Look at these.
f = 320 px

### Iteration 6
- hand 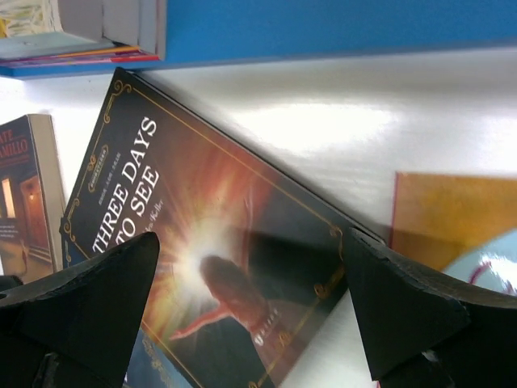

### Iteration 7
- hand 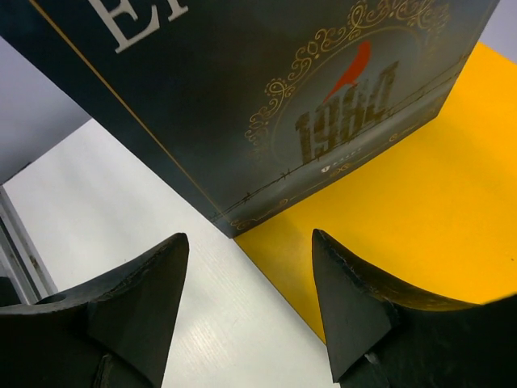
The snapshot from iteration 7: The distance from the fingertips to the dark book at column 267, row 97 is 71 mm.
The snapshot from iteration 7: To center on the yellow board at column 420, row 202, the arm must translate right.
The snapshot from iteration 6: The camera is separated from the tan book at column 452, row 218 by 140 mm.
